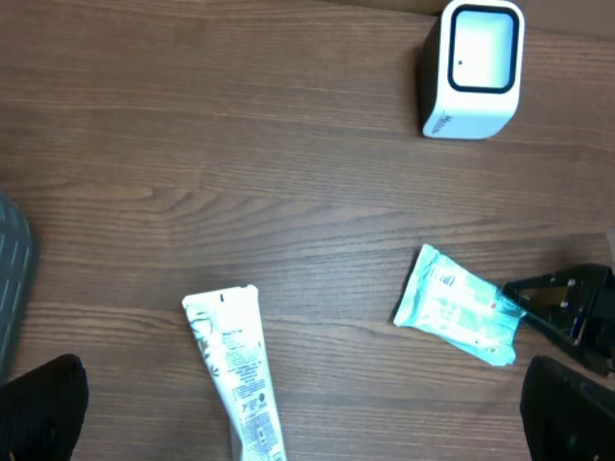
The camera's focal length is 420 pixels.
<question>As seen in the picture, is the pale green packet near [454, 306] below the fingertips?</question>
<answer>no</answer>
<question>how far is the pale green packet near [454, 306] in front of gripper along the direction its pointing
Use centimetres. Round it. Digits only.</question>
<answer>28</answer>
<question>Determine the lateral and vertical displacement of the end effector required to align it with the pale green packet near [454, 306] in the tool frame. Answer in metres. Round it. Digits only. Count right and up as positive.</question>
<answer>0.16, -0.19</answer>
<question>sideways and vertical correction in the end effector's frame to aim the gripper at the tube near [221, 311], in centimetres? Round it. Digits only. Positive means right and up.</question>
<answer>-7, -16</answer>
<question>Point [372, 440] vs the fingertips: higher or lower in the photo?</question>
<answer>lower</answer>
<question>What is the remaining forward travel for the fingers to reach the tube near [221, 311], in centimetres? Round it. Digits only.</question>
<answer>24</answer>
